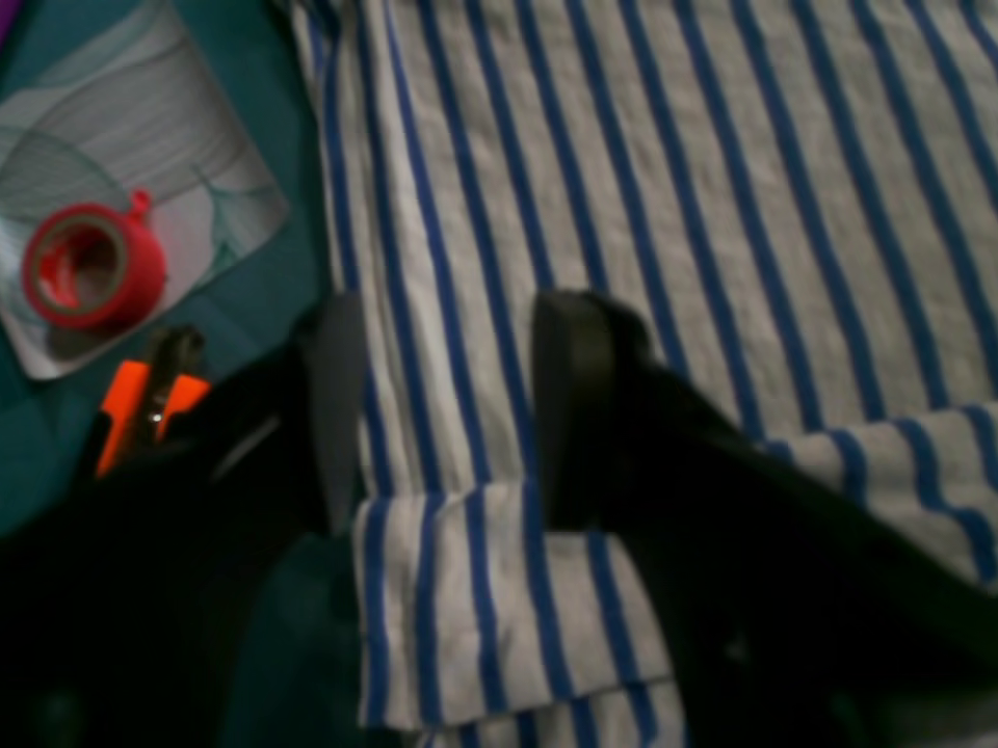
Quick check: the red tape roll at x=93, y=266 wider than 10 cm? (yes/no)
no
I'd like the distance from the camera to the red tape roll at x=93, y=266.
22.1 cm
